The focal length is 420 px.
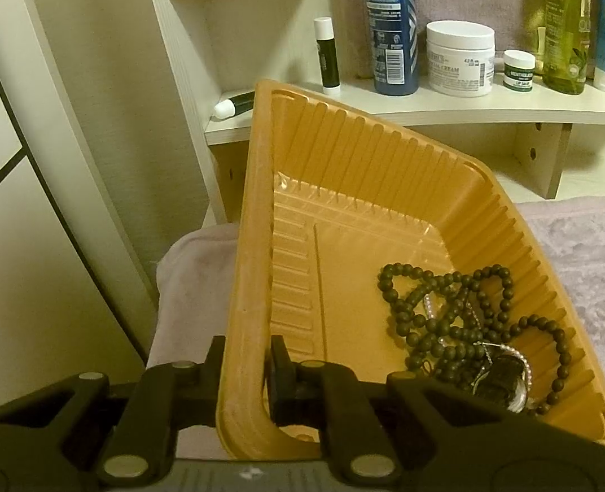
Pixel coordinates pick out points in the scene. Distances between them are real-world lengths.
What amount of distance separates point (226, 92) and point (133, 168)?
5.98 inches

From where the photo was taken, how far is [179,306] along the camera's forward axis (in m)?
0.32

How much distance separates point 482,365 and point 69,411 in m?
0.22

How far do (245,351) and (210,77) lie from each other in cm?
32.2

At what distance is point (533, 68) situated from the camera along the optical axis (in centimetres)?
32.7

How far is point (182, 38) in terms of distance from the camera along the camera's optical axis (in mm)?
290

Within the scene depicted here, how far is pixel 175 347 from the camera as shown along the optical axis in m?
0.28

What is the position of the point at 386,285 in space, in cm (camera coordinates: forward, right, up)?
(26.0, 5.3, -2.4)

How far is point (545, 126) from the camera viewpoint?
361 mm

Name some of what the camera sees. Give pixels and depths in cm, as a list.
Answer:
- orange plastic tray (255,247): 14.5 cm
- green bottle (566,16): 29.0 cm
- white cream jar (460,58): 31.2 cm
- blue spray bottle (391,27): 30.5 cm
- cream shelf (459,109): 32.2 cm

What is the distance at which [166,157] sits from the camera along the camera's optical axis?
456 mm

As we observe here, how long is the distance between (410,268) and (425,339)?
2.43 inches

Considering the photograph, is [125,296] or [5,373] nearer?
[5,373]

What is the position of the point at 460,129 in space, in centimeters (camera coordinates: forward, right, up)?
(42.2, 17.3, 12.4)

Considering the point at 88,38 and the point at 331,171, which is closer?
the point at 331,171

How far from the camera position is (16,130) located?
363 millimetres

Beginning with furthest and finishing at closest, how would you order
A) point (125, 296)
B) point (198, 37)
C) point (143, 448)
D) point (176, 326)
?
point (125, 296) > point (198, 37) > point (176, 326) > point (143, 448)

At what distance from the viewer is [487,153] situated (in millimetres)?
443
